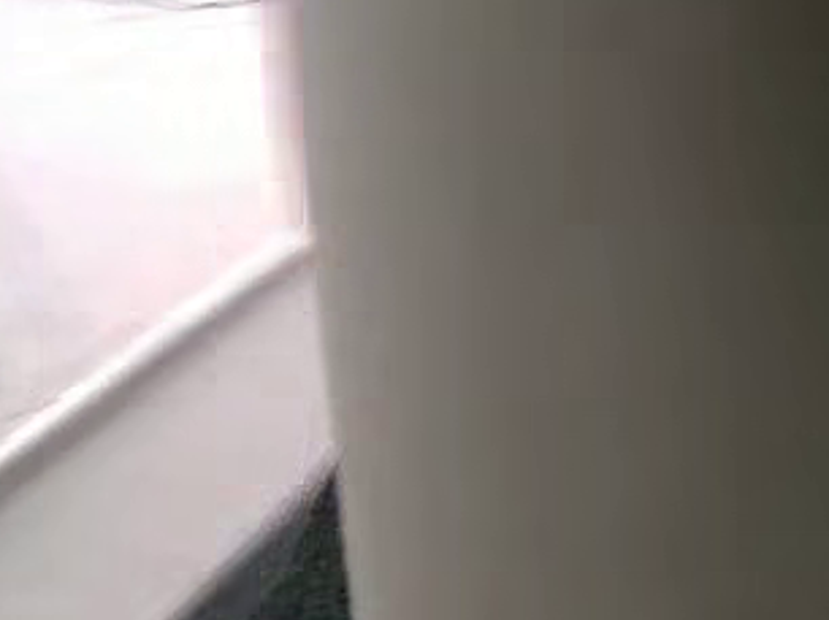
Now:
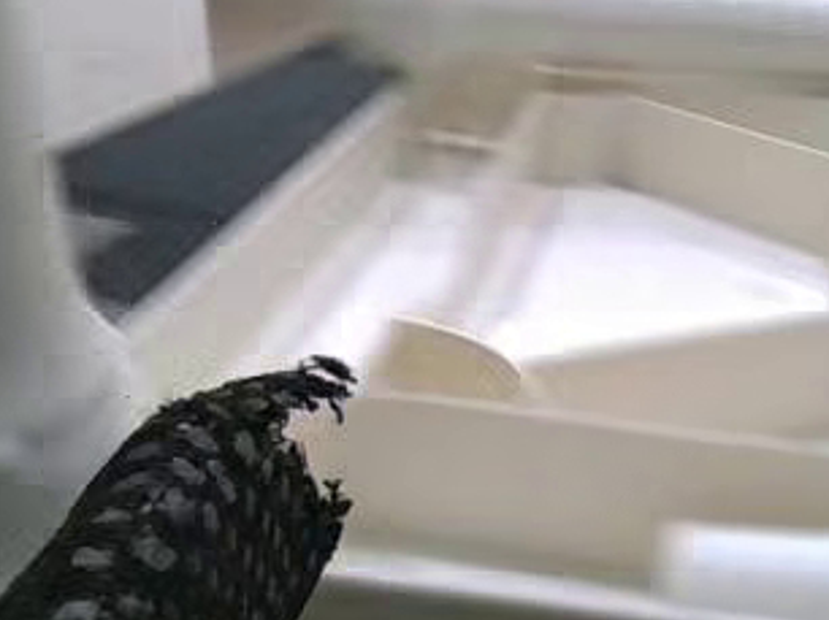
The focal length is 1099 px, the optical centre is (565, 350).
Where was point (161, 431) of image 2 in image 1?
on the gripper
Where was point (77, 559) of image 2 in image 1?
on the gripper
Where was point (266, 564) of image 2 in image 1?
on the gripper
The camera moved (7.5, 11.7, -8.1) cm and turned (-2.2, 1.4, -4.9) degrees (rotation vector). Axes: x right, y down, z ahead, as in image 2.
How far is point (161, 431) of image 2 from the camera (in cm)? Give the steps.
Same point in image 1: it moves with the camera, so can't triangulate
Depth: about 8.5 cm
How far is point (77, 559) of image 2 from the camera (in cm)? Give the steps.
Same point in image 1: it moves with the camera, so can't triangulate
Depth: about 7.0 cm
